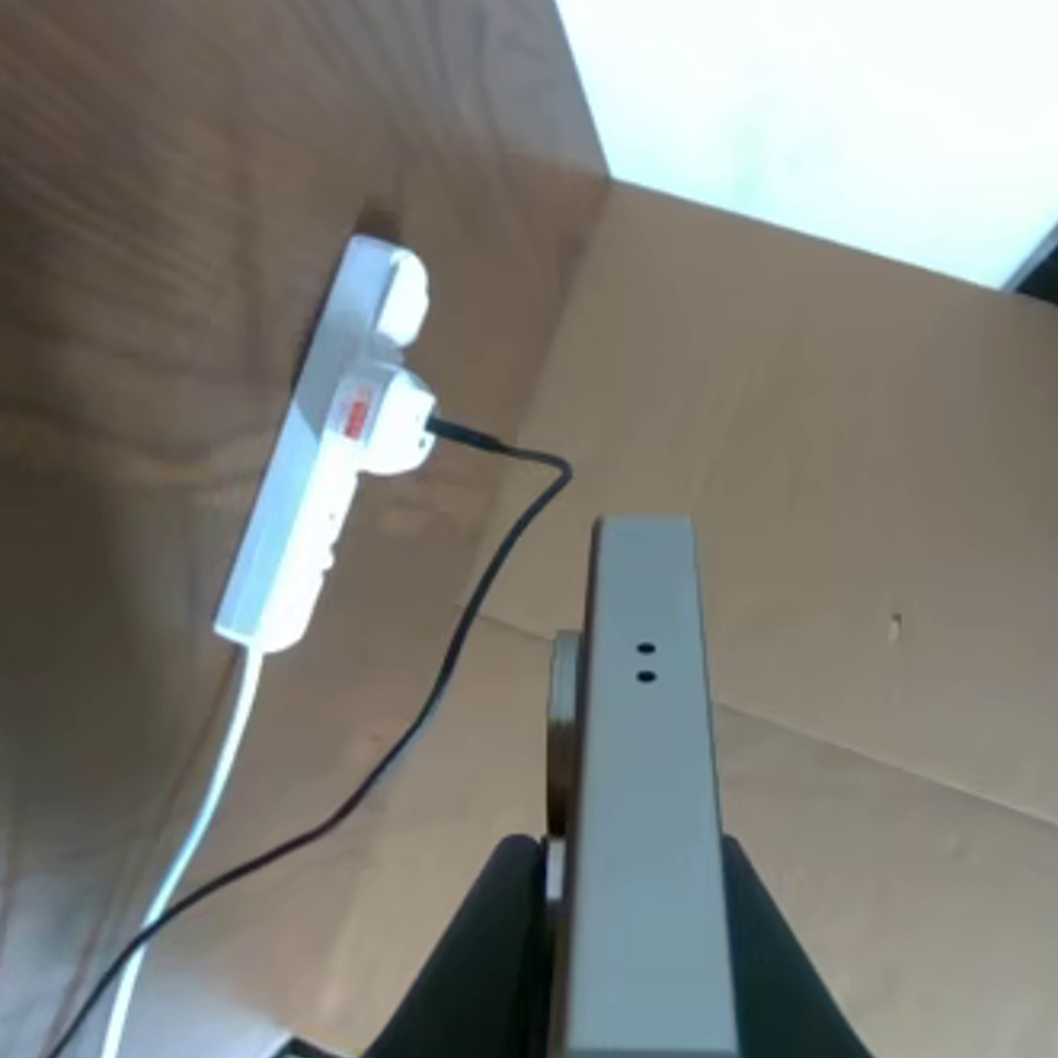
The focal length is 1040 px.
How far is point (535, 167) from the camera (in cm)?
72.8
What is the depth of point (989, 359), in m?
0.872
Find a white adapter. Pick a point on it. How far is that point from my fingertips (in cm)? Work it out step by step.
Where the fingertips would meet: at (618, 893), depth ≈ 9.5 cm
White adapter: at (359, 407), depth ≈ 47.2 cm
Ahead = object depth - fingertip depth = 47.2 - 9.5 = 37.7 cm
Right of the fingertips ≈ -12.1 cm
Down from the fingertips ≈ -8.7 cm
Total distance = √(ahead² + right² + down²) = √(37.7² + (-12.1)² + (-8.7)²) = 40.5 cm
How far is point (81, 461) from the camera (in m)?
0.359
